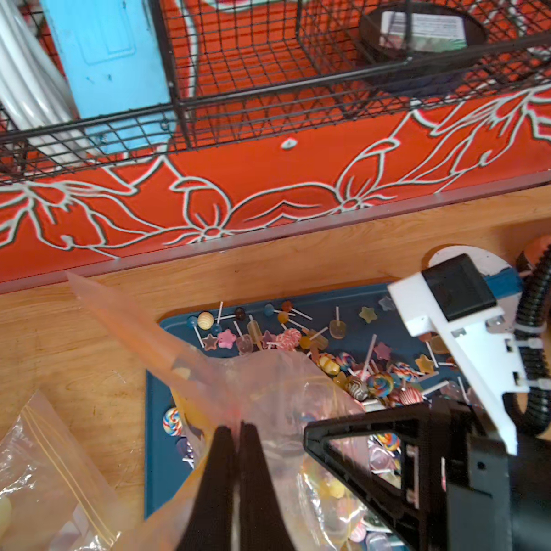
How should I move — left/right, up/down — so the gripper aims at the ziploc bag @ <40, 502>? In m, please.
left by 0.204 m and down by 0.271 m
How far off is the ziploc bag @ <40, 502> from whoever took this picture? In m, please.
0.330 m
